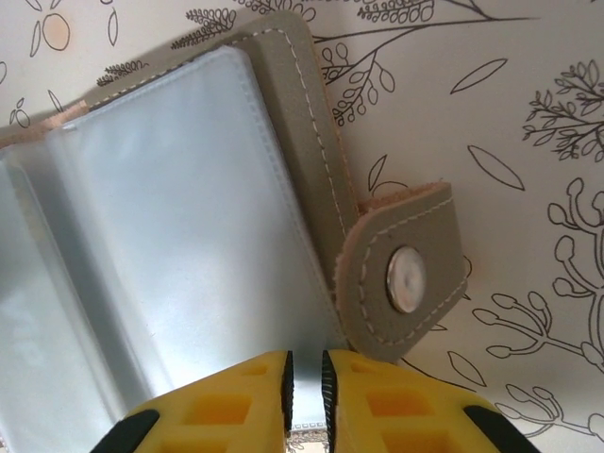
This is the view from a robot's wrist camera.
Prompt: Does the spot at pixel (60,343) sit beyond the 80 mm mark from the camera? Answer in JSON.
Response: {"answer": true}

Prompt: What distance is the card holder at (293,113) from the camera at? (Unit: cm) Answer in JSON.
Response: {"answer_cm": 7.7}

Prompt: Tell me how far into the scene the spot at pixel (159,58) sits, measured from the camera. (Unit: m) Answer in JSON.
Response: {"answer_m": 0.091}

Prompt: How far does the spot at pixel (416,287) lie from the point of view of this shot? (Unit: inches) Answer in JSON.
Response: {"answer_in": 2.5}

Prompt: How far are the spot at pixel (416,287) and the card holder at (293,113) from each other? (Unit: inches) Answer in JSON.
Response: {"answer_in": 1.7}

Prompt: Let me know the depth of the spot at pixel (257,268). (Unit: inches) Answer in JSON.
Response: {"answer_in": 3.4}

